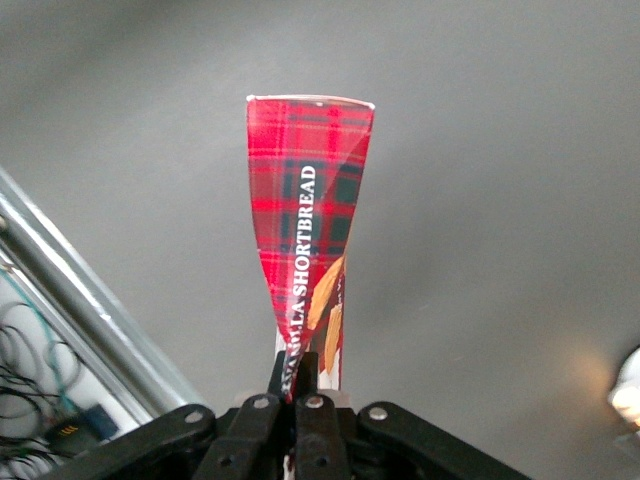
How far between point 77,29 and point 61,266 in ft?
1.050

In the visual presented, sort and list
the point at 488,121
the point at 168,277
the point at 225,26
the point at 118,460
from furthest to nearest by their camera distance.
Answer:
the point at 168,277 → the point at 488,121 → the point at 225,26 → the point at 118,460

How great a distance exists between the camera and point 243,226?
561 millimetres

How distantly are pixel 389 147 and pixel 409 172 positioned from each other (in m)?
0.046

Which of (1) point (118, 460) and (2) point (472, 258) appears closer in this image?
(1) point (118, 460)

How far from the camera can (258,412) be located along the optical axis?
0.367 ft

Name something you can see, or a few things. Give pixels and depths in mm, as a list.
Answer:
- red cookie box (305,230): 127 mm
- metal rail (90,301): 576 mm

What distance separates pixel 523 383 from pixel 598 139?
403 mm

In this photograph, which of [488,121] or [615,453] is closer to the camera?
[488,121]

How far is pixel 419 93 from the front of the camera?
0.527 metres

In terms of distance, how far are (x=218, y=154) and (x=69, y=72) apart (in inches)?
8.34

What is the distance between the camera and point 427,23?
506 millimetres

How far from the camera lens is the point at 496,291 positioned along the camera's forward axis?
607mm

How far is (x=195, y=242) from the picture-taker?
0.563m

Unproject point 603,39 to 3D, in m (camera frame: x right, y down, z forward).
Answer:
(0.377, -0.276, 0.520)

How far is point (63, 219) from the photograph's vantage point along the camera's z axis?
1.788 ft

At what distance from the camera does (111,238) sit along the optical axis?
21.89 inches

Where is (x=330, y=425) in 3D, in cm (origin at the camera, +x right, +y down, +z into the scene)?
(0.2, 4.8, 10.3)
